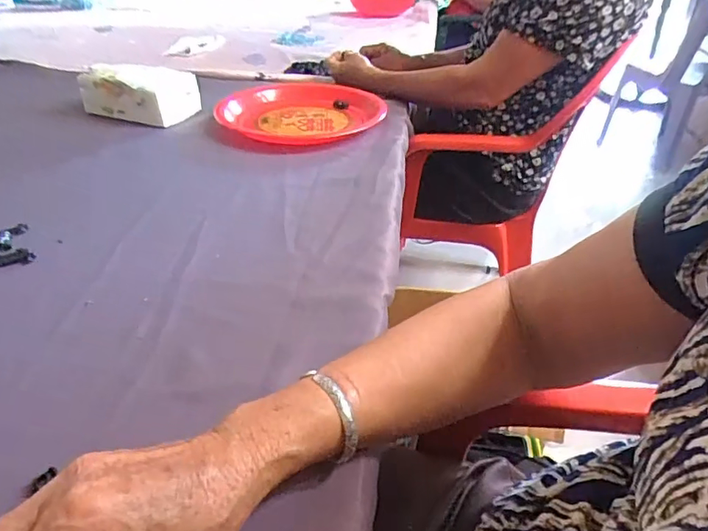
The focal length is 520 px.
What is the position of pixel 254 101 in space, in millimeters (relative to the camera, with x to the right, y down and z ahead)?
(-161, -265, 842)

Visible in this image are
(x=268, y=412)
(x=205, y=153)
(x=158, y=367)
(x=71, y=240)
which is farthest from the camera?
(x=205, y=153)

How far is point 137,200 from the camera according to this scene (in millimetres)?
601

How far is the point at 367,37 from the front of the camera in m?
1.61

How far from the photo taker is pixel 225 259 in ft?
1.65

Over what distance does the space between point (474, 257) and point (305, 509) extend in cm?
120.3

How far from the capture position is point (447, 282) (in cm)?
143.8

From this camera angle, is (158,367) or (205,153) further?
(205,153)

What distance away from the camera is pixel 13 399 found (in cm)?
37.2

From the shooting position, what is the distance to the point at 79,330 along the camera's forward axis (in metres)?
0.42

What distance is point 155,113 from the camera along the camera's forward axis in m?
0.79

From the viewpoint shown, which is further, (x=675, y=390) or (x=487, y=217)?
(x=487, y=217)

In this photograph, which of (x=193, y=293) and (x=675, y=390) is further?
(x=193, y=293)

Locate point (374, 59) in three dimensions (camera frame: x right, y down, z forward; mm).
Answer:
(44, -433, 1095)

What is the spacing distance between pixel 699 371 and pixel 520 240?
33.29 inches

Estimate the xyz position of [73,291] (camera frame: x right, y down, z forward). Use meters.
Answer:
(-0.249, 0.023, 0.462)

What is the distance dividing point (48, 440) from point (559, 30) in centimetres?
79.1

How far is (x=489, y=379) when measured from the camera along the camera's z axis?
1.104 feet

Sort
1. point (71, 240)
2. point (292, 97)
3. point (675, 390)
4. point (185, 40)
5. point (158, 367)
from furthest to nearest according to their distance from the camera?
point (185, 40)
point (292, 97)
point (71, 240)
point (158, 367)
point (675, 390)

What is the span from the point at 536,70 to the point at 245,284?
60.4 cm

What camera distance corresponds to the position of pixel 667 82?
6.480ft

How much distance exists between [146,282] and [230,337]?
0.387 feet

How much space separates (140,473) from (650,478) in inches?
9.10
